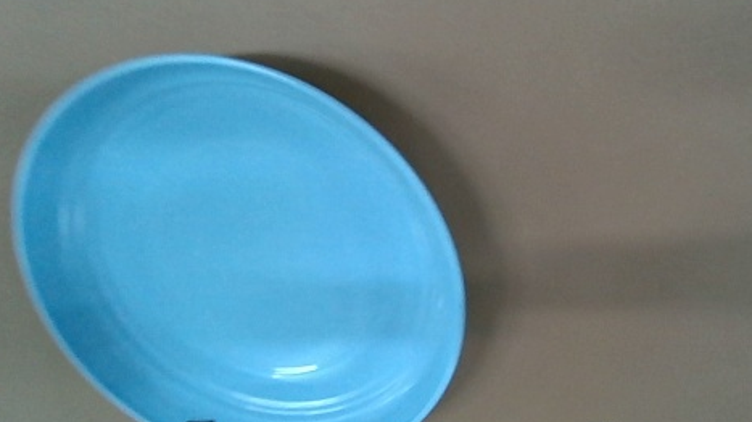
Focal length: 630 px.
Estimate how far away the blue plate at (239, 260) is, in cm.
25.8
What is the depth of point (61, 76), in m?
0.264
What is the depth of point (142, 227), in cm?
28.0
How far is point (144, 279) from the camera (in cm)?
29.1
